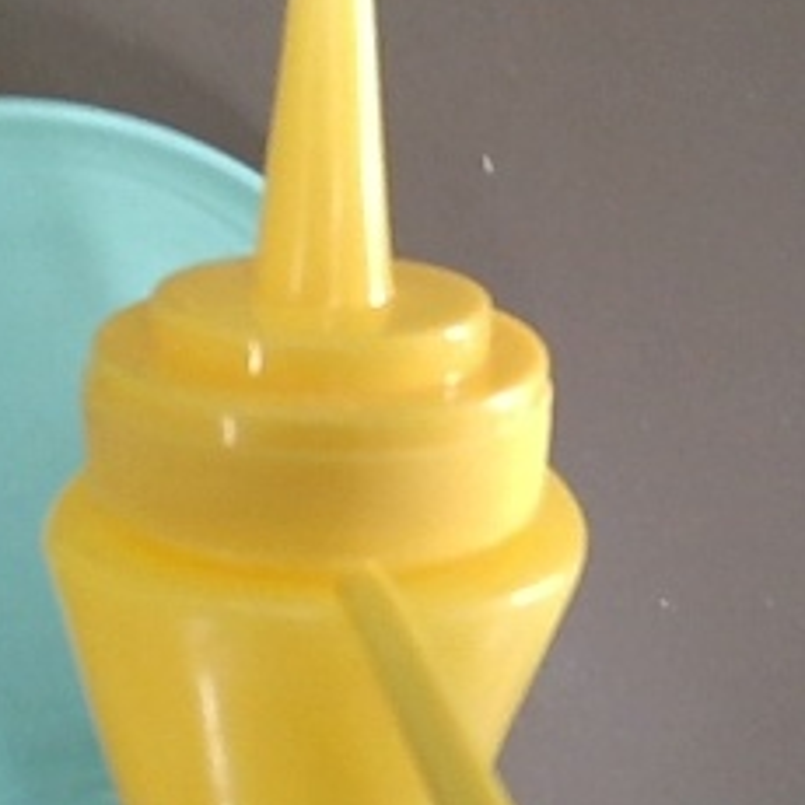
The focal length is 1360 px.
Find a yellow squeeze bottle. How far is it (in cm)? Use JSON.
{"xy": [316, 411], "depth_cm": 10.6}
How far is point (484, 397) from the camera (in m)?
0.110
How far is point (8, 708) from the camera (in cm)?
35.8
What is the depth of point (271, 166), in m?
0.111
